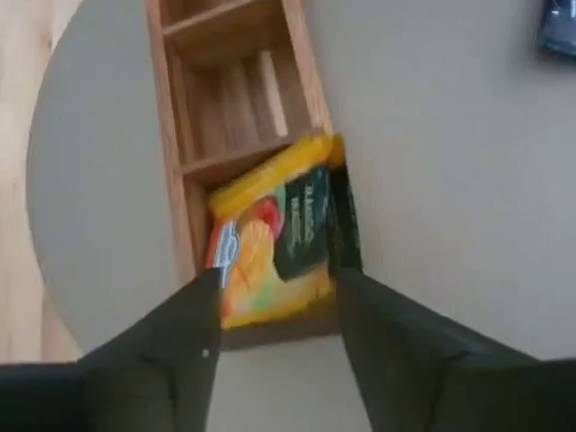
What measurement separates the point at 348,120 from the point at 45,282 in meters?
0.213

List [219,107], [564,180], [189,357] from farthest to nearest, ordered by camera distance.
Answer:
[219,107], [564,180], [189,357]

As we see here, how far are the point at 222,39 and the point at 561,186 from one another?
181 millimetres

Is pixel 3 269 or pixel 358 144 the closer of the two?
pixel 358 144

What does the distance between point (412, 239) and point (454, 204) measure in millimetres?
26

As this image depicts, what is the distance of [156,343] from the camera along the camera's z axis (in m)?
0.061

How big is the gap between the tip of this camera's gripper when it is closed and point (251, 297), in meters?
0.041

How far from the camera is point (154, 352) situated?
58 millimetres

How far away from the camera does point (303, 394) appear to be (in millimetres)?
194

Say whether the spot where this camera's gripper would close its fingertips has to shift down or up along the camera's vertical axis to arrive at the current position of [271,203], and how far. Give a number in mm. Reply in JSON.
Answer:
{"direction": "up", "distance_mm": 24}

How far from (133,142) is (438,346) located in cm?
22.5

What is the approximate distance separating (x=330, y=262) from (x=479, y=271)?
90mm

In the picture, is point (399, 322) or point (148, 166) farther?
point (148, 166)

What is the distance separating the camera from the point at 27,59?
0.275m

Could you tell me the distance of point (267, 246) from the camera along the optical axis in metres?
0.153

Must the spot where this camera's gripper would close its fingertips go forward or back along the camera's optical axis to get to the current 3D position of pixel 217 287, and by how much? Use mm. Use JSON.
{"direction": "back", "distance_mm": 19}

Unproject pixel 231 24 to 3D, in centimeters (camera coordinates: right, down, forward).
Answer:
(-3.0, -9.9, 19.8)

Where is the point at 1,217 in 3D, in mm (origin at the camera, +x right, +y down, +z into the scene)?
(-201, 1, 252)

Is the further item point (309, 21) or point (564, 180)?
point (309, 21)

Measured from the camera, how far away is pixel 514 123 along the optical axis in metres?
0.202

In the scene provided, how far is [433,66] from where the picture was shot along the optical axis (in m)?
0.215

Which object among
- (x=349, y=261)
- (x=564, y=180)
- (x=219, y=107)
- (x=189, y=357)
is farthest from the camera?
(x=219, y=107)

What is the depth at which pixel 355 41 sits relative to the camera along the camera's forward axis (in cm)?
22.7

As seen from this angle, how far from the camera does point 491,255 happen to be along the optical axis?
192mm

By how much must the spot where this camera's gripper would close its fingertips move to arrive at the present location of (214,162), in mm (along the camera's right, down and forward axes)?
(-32, -43, 65)

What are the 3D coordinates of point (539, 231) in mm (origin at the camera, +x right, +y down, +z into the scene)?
(115, 7, 191)

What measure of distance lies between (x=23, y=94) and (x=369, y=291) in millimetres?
300
